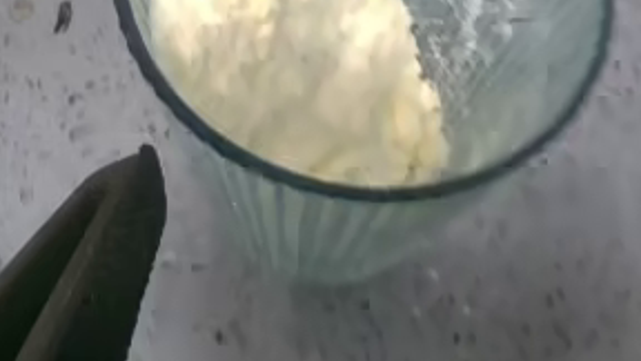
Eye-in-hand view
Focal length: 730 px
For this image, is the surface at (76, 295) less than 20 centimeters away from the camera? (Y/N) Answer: Y
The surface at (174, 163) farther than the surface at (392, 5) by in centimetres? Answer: approximately 5.8 centimeters
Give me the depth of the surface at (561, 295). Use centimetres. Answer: approximately 21.6 centimeters
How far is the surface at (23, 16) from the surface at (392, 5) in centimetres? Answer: approximately 13.1 centimeters
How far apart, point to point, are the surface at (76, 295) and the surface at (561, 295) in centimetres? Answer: approximately 16.6 centimeters
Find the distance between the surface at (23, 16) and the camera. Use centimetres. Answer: approximately 23.5 centimeters
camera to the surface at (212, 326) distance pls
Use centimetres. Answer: approximately 20.7 centimeters
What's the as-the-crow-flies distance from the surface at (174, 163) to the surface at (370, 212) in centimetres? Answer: approximately 12.0 centimeters
